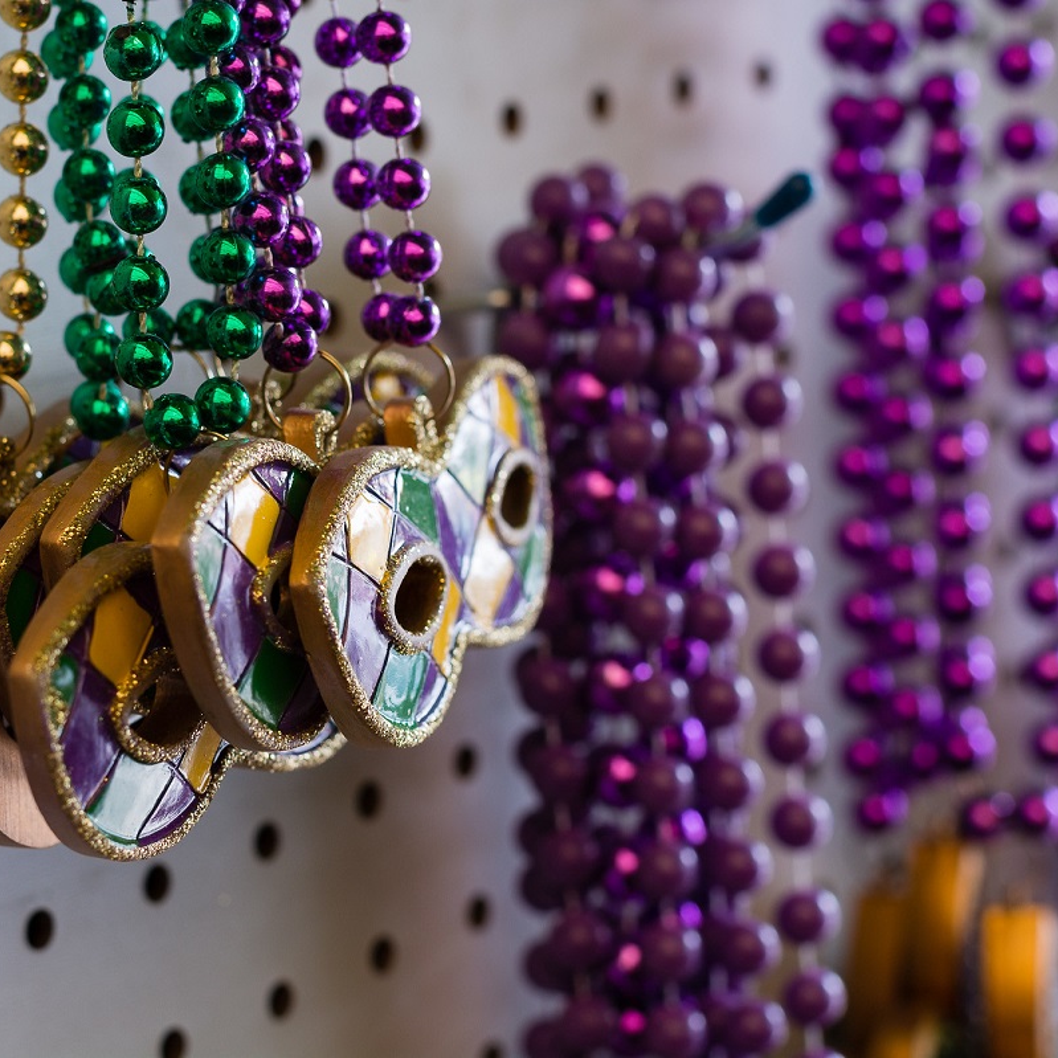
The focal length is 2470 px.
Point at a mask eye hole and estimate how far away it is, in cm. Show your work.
Pixel: (415, 596)
Edges: (408, 652), (421, 543)
Span in pixels = sqrt((421 - 408)**2 + (652 - 543)**2) = 110 px
Real span ~ 1.7 cm
Distance = focal length * real span / span in pixels = 2470 * 1.7 / 110 = 38.2 cm
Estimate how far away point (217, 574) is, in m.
0.35
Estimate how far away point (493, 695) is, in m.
0.53
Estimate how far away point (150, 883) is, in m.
0.46
